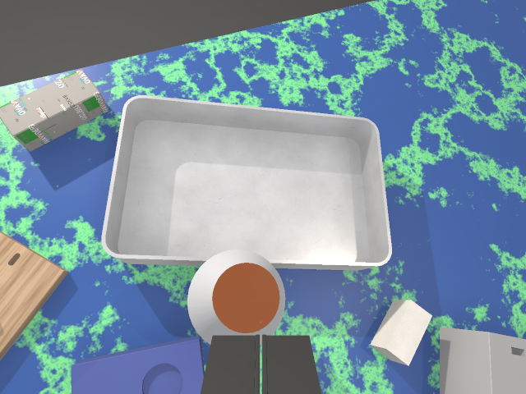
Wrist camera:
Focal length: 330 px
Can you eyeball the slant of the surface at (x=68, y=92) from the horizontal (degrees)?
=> 0
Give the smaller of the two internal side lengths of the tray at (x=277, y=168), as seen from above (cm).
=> 14
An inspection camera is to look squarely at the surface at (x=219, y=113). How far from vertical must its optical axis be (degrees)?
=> 90
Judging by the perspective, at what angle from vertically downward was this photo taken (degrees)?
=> 20
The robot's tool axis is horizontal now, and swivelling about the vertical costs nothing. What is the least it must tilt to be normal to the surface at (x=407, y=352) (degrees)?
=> 90
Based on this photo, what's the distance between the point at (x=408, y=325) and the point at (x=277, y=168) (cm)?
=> 19
